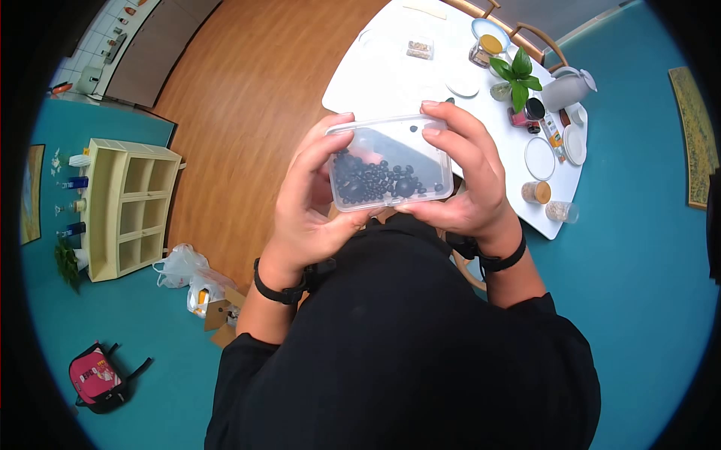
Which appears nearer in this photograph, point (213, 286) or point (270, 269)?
point (270, 269)

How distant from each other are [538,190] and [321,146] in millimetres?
870

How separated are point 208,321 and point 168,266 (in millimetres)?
594

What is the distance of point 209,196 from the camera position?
151.7 cm

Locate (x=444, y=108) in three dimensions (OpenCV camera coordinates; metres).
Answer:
(0.056, -0.095, 0.159)

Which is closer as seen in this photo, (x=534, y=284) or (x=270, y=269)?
(x=270, y=269)

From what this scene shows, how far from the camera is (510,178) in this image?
794 millimetres

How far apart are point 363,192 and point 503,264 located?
209mm

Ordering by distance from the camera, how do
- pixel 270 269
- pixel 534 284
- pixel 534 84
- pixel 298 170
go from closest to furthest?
pixel 298 170 < pixel 270 269 < pixel 534 284 < pixel 534 84

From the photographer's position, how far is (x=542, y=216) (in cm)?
83.1

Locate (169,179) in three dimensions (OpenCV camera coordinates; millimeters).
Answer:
(-1727, -416, 1346)

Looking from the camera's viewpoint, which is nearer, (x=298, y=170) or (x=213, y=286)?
(x=298, y=170)

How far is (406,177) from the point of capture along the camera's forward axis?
0.674ft

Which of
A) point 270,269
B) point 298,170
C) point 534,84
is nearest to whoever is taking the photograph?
point 298,170

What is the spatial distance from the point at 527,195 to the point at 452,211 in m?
0.82

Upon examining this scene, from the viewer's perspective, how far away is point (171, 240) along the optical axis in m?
1.56

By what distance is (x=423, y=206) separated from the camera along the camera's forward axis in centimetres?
20.0

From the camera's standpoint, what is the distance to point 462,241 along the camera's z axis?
0.30 meters

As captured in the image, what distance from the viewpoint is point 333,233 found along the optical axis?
207 millimetres

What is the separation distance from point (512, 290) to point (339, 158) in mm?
294

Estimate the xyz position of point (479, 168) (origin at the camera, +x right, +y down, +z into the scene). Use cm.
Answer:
(7.9, -4.5, 15.4)

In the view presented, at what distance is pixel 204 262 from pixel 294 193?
1959 mm

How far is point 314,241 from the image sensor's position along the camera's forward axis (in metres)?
0.21
